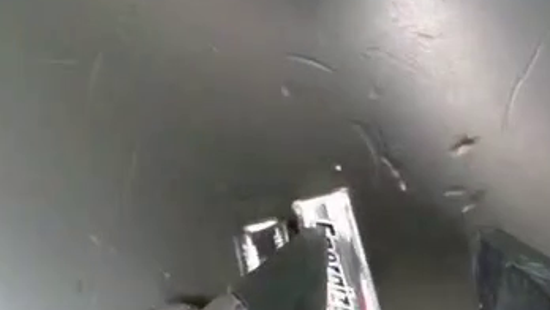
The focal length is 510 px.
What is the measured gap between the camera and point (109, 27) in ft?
0.42

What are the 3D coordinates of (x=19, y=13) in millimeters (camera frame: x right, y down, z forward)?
(-61, -34, 133)

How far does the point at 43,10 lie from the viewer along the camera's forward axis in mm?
132

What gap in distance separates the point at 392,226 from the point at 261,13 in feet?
0.20

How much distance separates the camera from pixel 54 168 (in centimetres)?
13.4

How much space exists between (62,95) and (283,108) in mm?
54

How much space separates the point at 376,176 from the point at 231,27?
4.9cm

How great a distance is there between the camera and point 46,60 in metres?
0.13

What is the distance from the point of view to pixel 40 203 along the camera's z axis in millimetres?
135

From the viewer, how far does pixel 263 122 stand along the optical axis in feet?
0.41

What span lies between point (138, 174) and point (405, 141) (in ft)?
0.21

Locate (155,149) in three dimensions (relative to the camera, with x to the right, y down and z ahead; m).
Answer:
(-0.028, -0.001, 0.129)

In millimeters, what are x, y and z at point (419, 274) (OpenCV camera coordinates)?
(35, 29, 120)

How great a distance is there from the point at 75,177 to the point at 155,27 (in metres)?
0.04

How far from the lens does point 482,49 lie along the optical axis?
11.4 cm

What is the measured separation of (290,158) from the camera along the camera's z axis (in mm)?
123

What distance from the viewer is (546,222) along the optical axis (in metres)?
0.11
